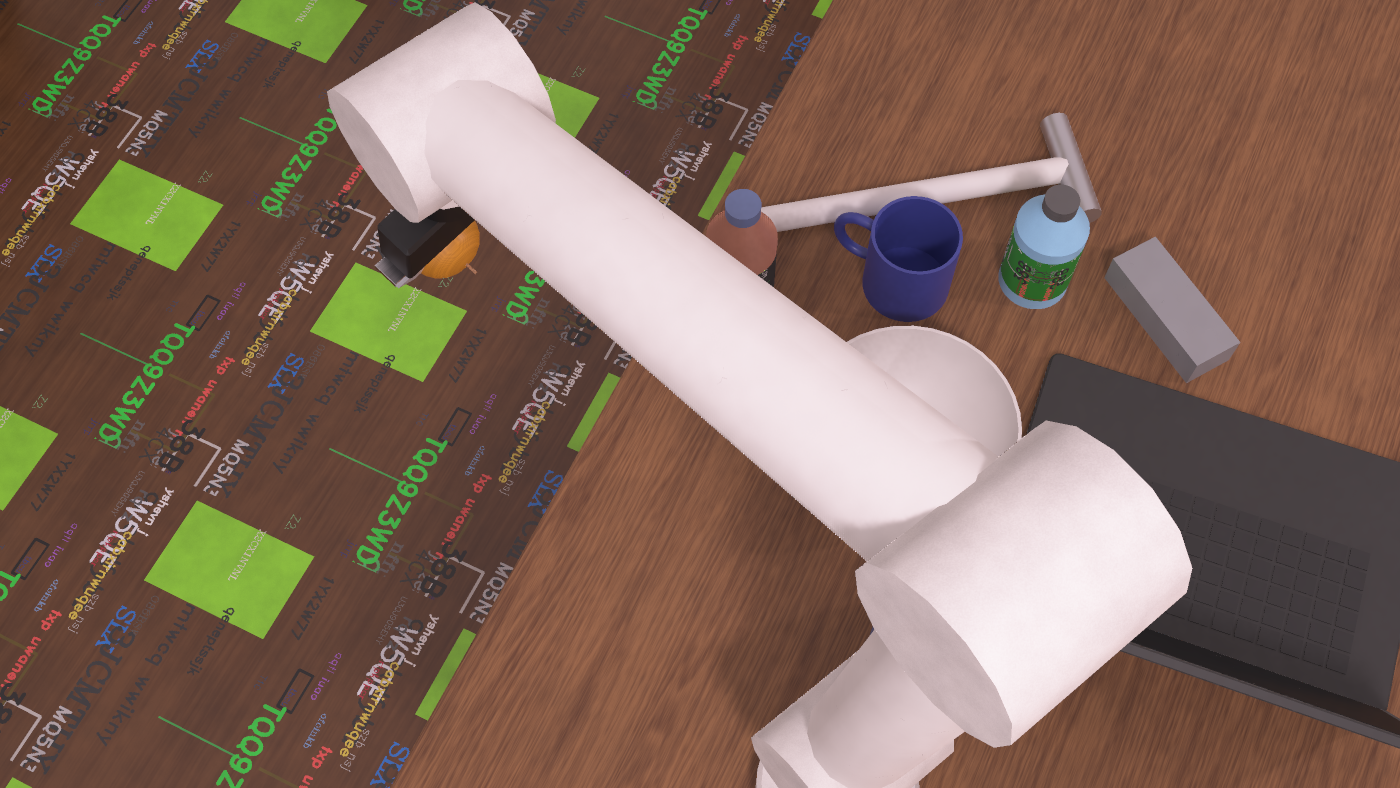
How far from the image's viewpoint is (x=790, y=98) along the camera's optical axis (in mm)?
1558

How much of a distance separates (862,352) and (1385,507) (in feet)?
1.52

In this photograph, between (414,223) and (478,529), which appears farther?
(478,529)

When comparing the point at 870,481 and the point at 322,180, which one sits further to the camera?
the point at 322,180

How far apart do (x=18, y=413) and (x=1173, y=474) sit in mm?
1479

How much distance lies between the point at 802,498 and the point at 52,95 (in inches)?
75.04

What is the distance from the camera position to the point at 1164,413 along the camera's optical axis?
4.581 ft

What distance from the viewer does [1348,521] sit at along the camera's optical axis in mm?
1352

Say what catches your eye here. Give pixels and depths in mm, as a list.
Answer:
- laptop [1258, 546]: 1341 mm
- hammer [958, 185]: 1485 mm

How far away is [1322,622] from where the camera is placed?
131.3cm

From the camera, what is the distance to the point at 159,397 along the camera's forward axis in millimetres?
2088

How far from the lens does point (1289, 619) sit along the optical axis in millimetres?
1313

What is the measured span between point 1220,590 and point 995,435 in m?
0.22

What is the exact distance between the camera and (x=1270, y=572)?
4.370 ft

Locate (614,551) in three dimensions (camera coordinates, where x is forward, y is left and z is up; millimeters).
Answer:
(1354, 73, -134)

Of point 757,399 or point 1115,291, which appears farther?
point 1115,291

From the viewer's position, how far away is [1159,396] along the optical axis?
1.40 meters

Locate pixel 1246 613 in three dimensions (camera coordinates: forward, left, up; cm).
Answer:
(131.5, -45.2, -18.1)
